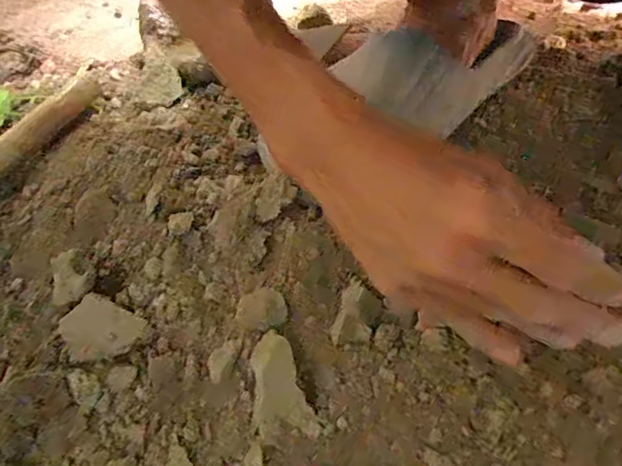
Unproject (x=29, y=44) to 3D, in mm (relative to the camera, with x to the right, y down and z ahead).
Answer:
(-348, -233, 595)

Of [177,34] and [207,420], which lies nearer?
[207,420]

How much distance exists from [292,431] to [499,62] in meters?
0.356

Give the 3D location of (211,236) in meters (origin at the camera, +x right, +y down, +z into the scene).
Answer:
(-0.071, 0.002, 0.362)

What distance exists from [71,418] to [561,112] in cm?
44.8

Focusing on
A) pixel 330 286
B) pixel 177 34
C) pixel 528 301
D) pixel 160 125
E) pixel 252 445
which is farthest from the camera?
pixel 177 34

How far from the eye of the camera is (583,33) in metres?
0.552

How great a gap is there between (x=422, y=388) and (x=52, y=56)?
0.541 meters

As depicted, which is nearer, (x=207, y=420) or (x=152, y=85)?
(x=207, y=420)

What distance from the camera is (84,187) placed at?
0.404 metres

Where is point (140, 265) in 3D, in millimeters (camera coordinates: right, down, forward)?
(-122, 23, 361)

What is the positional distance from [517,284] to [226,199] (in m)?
0.208

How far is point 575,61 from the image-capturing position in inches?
20.01

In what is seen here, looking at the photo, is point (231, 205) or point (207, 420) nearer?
point (207, 420)

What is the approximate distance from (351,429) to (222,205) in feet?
0.565

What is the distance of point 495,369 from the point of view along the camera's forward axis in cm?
31.7

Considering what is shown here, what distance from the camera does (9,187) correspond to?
0.414 meters

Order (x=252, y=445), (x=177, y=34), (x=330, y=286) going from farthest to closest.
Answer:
(x=177, y=34)
(x=330, y=286)
(x=252, y=445)

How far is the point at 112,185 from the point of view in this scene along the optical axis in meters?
0.398

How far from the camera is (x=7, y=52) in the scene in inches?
21.49

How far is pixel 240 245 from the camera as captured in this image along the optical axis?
0.357 metres

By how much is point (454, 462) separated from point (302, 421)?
0.086 meters

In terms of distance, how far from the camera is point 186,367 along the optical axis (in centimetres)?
33.6
